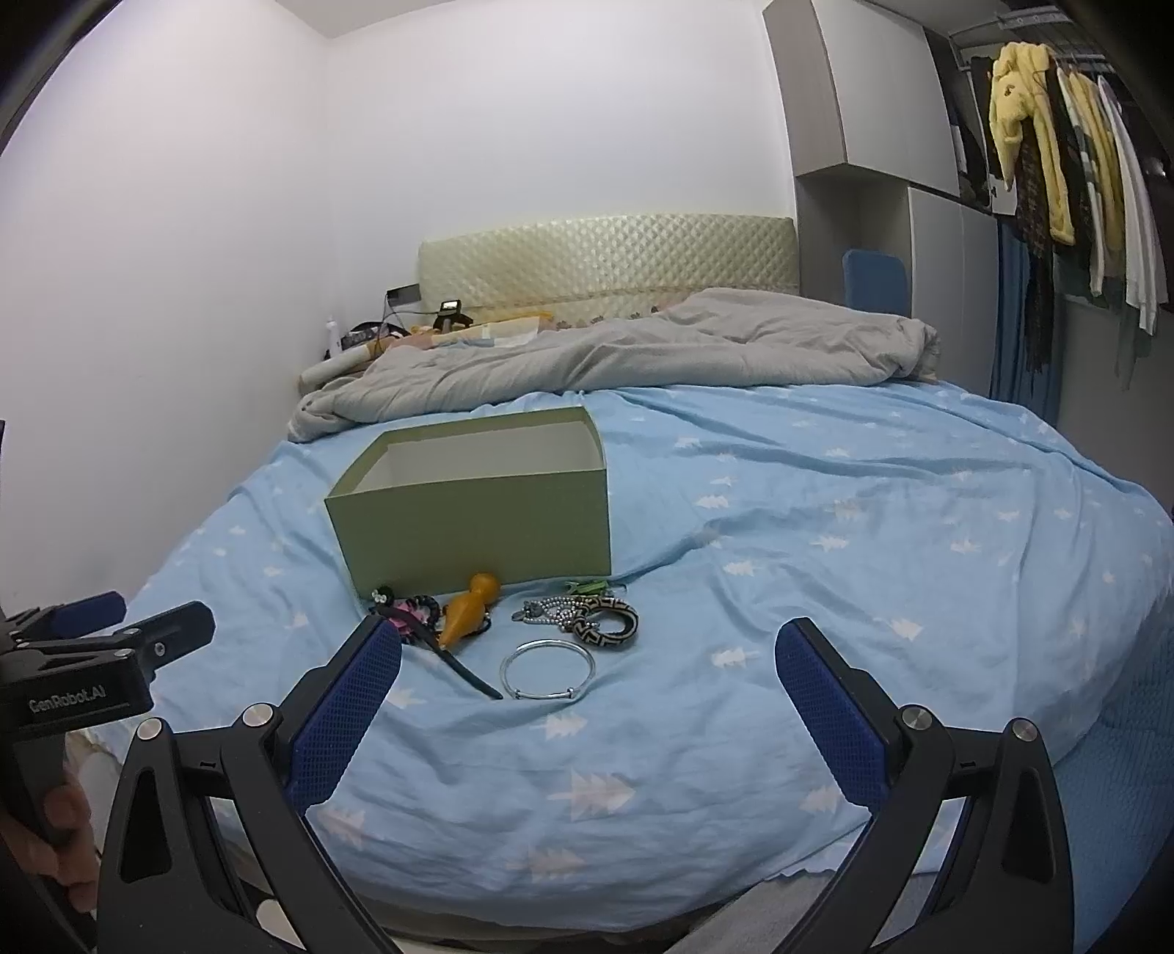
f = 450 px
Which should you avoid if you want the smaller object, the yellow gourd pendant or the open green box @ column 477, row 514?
the open green box
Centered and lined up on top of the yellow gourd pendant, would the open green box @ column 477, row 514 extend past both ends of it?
yes
